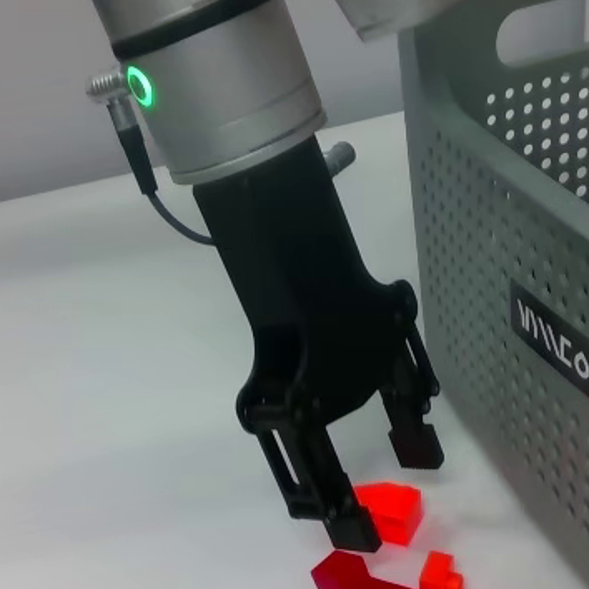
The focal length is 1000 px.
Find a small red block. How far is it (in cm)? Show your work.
Pixel: (393, 503)
Edge pixels: (388, 483), (388, 541)
Size in the image = 541 - 483 = 58 px
Physical size ≈ 2.3 cm
Distance = focal length * physical size / size in the image = 1000 * 2.3 / 58 = 39.7 cm
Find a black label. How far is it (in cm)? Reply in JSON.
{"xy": [544, 331], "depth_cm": 33.4}
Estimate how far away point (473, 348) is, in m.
0.405
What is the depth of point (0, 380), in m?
0.551
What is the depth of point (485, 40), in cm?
47.5
